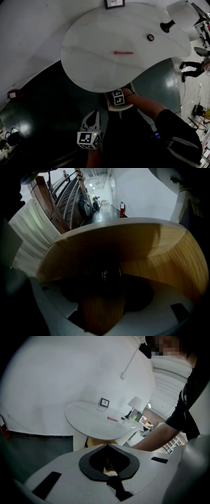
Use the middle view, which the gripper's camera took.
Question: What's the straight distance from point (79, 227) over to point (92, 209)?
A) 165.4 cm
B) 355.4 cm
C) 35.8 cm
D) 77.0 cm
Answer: A

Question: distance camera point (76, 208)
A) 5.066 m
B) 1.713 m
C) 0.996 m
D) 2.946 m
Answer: C

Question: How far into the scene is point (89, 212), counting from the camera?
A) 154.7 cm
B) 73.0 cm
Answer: A

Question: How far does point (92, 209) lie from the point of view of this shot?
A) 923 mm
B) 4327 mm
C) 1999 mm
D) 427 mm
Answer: C

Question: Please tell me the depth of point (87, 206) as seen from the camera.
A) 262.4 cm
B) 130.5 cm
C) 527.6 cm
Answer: B

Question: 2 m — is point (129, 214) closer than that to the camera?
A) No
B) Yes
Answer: B

